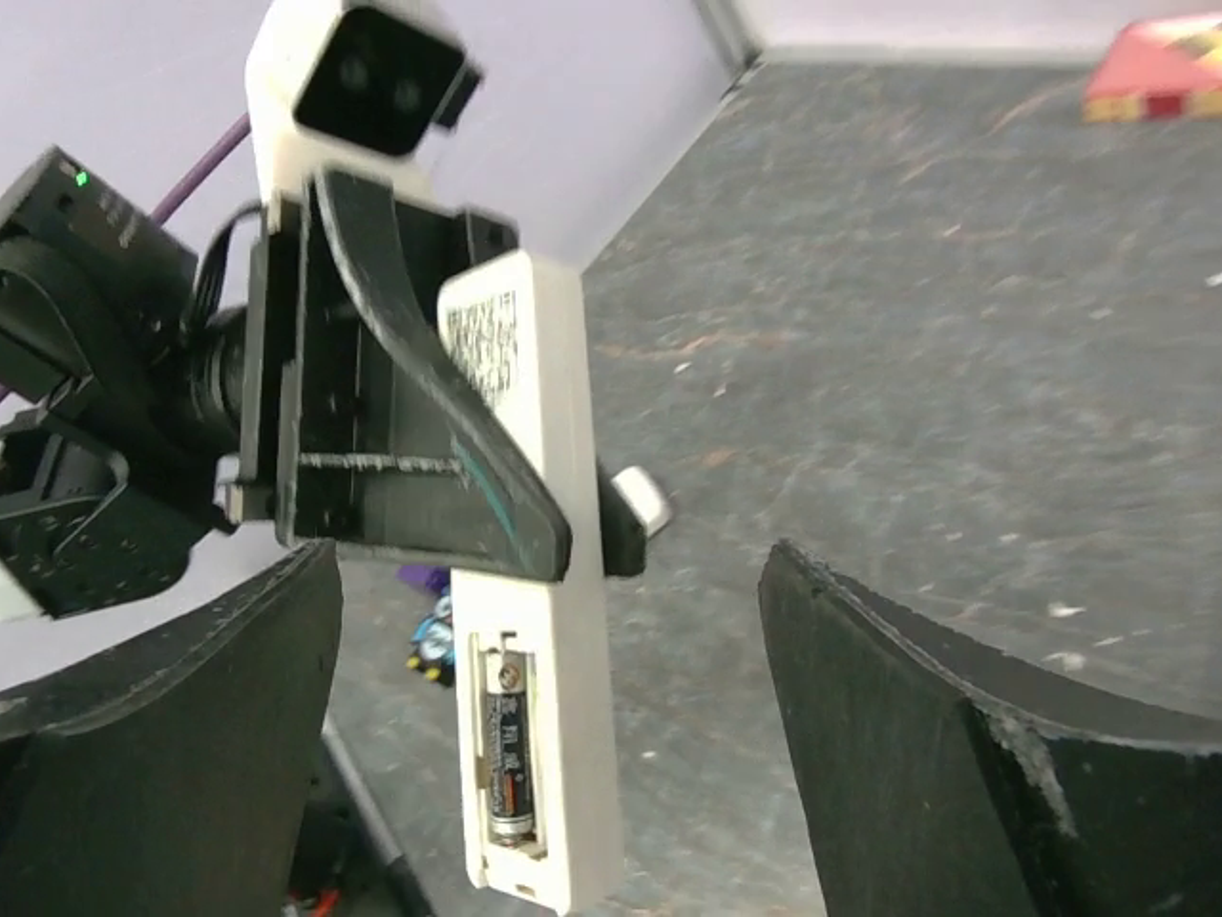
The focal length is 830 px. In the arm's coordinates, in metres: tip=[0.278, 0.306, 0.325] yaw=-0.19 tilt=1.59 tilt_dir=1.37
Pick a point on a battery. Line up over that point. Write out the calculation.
Battery: at (510, 784)
Where the gripper would land: (967, 900)
Error right in the image ~ -0.044 m
Error up in the image ~ -0.019 m, ignoring height (the point only appears above the landing spot because of the viewpoint)
Image right, in the arm's axes = (cos(yaw), sin(yaw)) = (cos(-0.19), sin(-0.19)) = (0.982, -0.189)
Image up, in the arm's axes = (-sin(yaw), cos(yaw)) = (0.189, 0.982)
Move = error right * image right + error up * image up = -0.044 * (0.982, -0.189) + (-0.019) * (0.189, 0.982) = (-0.047, -0.010) m
Target = tip + move = (0.278, 0.306) + (-0.047, -0.010) = (0.231, 0.296) m
Distance to move = sqrt((-0.047)**2 + (-0.010)**2) = 0.048 m
Lined up to begin with (within 0.02 m)? 0.048 >= 0.02, so no
